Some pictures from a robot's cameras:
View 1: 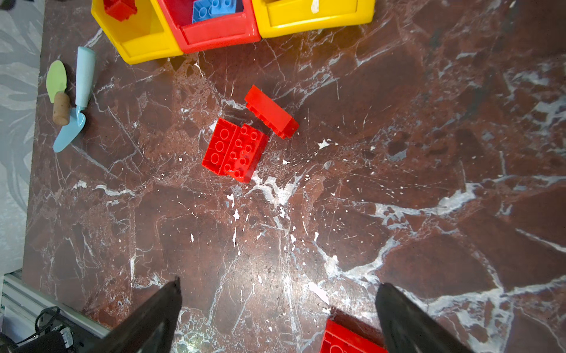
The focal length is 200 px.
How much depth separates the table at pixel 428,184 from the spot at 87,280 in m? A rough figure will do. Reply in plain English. The distance from the camera to the spot at 87,280 minus the distance to the table at pixel 428,184 comes out to 0.19 meters.
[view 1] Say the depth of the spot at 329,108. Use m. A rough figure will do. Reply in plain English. Seen from the camera, the spot at 329,108 lies at a depth of 0.23 meters.
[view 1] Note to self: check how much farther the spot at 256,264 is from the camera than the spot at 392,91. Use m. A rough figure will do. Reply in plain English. Along the optical axis, the spot at 256,264 is offset behind the spot at 392,91 by 0.05 meters.
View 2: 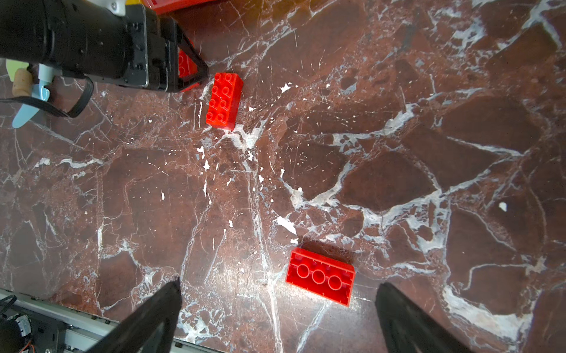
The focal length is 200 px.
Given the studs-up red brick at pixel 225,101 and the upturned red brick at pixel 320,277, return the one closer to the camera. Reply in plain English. Of the studs-up red brick at pixel 225,101 and the upturned red brick at pixel 320,277, the camera is closer to the upturned red brick.
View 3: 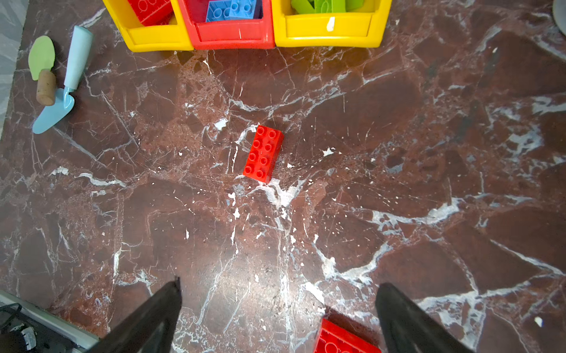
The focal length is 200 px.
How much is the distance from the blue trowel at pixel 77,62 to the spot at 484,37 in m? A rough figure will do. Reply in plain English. The distance separating the blue trowel at pixel 77,62 and the spot at 484,37 is roughly 0.61 meters.
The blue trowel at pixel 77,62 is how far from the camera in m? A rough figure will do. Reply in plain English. In camera coordinates, the blue trowel at pixel 77,62 has a depth of 0.36 meters.
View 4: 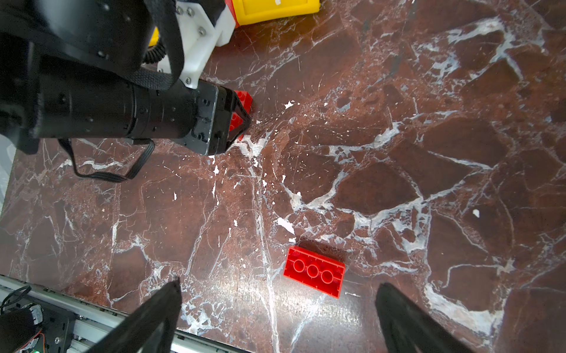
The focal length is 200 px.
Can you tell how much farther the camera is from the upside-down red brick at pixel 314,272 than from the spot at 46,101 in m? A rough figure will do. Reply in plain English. Compared with the spot at 46,101, the upside-down red brick at pixel 314,272 is farther from the lens by 0.11 meters.
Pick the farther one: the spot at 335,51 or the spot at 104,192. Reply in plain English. Of the spot at 335,51 and the spot at 104,192, the more distant from the viewpoint is the spot at 104,192.
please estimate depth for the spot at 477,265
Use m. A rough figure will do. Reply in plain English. In camera coordinates, the spot at 477,265 has a depth of 0.20 meters.
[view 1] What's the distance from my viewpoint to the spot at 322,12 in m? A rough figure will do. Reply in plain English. The estimated depth of the spot at 322,12 from the camera is 0.20 meters.
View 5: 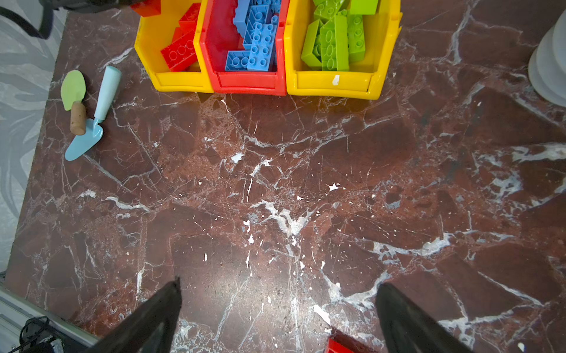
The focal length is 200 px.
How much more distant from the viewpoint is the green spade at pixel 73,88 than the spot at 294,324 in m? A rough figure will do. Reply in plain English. The camera's distance to the green spade at pixel 73,88 is greater than its distance to the spot at 294,324 by 0.18 meters.
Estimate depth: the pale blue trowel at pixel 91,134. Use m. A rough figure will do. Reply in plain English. In camera coordinates, the pale blue trowel at pixel 91,134 has a depth of 0.41 meters.
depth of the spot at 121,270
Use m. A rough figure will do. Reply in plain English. The distance from the camera to the spot at 121,270 is 0.36 meters.
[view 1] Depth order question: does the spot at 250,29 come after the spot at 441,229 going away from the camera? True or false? True.
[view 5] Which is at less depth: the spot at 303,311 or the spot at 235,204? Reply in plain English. Of the spot at 303,311 and the spot at 235,204, the one in front from the camera's view is the spot at 303,311.
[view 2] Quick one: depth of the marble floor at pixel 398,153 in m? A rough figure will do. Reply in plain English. The camera is separated from the marble floor at pixel 398,153 by 0.21 meters.
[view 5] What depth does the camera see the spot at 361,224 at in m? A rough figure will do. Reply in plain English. The z-distance from the camera to the spot at 361,224 is 0.26 meters.
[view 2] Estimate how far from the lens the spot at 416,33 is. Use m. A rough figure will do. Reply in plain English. The range from the camera to the spot at 416,33 is 0.21 meters.
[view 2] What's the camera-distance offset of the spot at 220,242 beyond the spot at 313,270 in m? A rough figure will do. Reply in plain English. The offset in depth of the spot at 220,242 relative to the spot at 313,270 is 0.06 meters.
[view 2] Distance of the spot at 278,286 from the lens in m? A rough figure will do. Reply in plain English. The range from the camera to the spot at 278,286 is 0.23 meters.
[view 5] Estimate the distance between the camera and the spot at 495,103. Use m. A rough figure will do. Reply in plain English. Looking through the camera, the spot at 495,103 is about 0.24 meters away.
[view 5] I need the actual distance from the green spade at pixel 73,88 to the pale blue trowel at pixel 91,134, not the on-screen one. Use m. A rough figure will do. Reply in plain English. From the green spade at pixel 73,88 to the pale blue trowel at pixel 91,134 it is 0.14 meters.
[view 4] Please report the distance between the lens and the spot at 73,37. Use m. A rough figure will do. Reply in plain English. The distance between the lens and the spot at 73,37 is 0.10 meters.
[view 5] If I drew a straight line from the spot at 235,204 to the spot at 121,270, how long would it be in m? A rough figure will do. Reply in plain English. The Euclidean distance from the spot at 235,204 to the spot at 121,270 measures 0.25 meters.
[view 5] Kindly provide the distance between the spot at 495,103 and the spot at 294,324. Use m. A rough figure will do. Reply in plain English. The 3D distance between the spot at 495,103 and the spot at 294,324 comes to 0.36 meters.
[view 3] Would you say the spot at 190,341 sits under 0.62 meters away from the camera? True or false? True.
